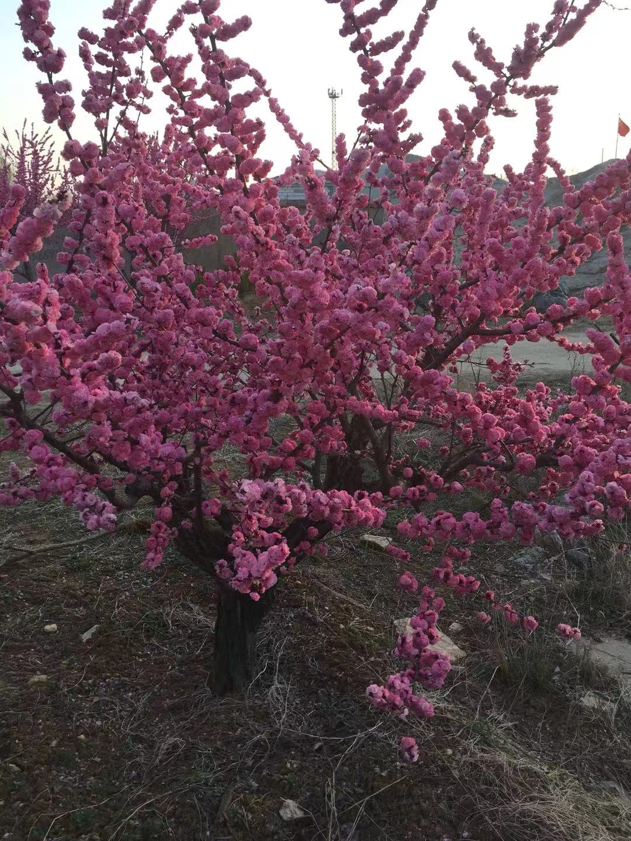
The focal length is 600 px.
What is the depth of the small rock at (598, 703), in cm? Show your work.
Opposite edges: (580, 697), (615, 713)
Actual span ≈ 16.6 cm
Span in the image = √((615 - 580)² + (713 - 697)²) = 38 px
Distance from the camera = focal length · actual span / span in the image = 600 · 16.6 / 38 = 262.1 cm
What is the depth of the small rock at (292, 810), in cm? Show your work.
Opposite edges: (278, 812), (305, 812)
Actual span ≈ 8.9 cm
Span in the image = 305 - 278 = 27 px
Distance from the camera = focal length · actual span / span in the image = 600 · 8.9 / 27 = 197.8 cm
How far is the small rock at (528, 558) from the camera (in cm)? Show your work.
Opposite edges: (509, 559), (543, 558)
Actual span ≈ 21.3 cm
Span in the image = √((543 - 509)² + (559 - 558)²) = 34 px
Distance from the camera = focal length · actual span / span in the image = 600 · 21.3 / 34 = 375.9 cm
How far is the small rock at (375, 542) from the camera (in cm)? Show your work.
Opposite edges: (360, 538), (389, 545)
Actual span ≈ 19.8 cm
Span in the image = √((389 - 360)² + (545 - 538)²) = 30 px
Distance from the camera = focal length · actual span / span in the image = 600 · 19.8 / 30 = 396.0 cm
